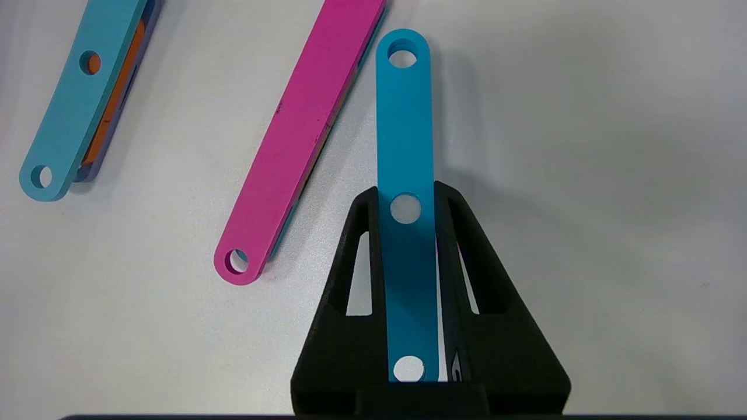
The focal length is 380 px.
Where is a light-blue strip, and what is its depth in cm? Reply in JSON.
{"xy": [404, 128], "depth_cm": 12.7}
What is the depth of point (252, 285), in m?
0.156
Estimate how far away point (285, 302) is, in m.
0.154
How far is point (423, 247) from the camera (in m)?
0.125
